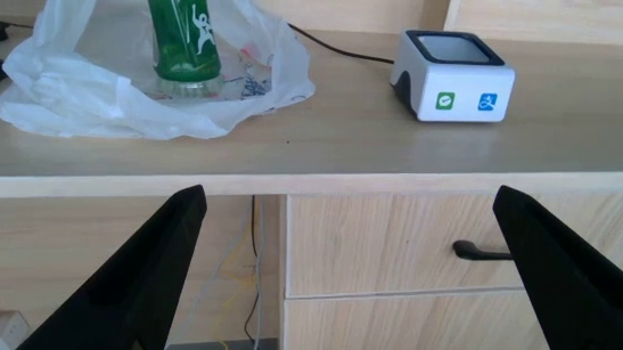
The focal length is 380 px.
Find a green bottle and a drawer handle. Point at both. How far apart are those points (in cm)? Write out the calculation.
Green bottle: pixel (187, 57), depth ≈ 37.4 cm
Drawer handle: pixel (468, 252), depth ≈ 36.7 cm
Difference across the image ≈ 34.0 cm
Depth difference = 37.4 − 36.7 = 0.7 cm
Straight-line distance = √(difference across the image² + depth difference²) = √(34.0² + 0.7²) = 34.0 cm
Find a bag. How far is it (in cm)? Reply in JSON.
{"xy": [83, 91], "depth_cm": 26.2}
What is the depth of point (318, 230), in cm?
34.1
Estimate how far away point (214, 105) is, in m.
0.288
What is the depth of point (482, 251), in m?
0.371
